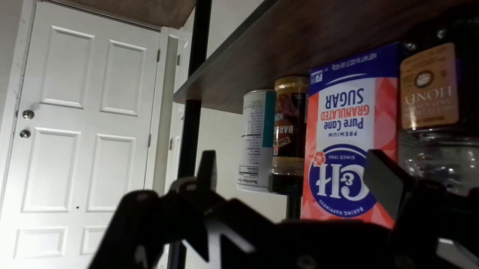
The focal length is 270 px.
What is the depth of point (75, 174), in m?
2.071
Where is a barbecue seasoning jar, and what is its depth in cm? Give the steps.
Pixel: (292, 86)
Edge pixels: (285, 194), (292, 76)
Size in the image = √((292 − 285)² + (194 − 76)²) = 118 px
Physical size ≈ 13.3 cm
Depth = focal length × physical size / size in the image = 270 × 13.3 / 118 = 30.4 cm
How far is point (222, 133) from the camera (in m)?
1.419
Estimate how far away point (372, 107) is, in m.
0.223
